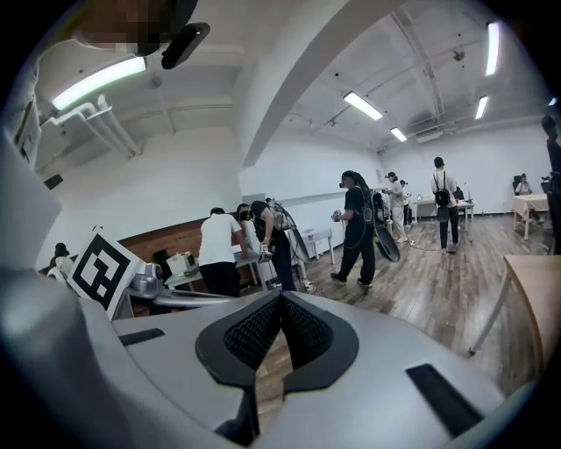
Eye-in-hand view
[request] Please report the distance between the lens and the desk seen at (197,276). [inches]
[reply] That's 50.9 in.
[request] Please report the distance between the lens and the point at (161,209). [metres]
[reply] It's 1.603 m away.
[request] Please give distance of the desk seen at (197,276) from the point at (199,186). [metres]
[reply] I'd say 1.383 m.
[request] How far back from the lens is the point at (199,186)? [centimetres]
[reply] Its depth is about 186.7 cm.
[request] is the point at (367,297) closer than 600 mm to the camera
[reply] No
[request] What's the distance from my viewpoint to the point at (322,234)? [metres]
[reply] Roughly 2.469 m.
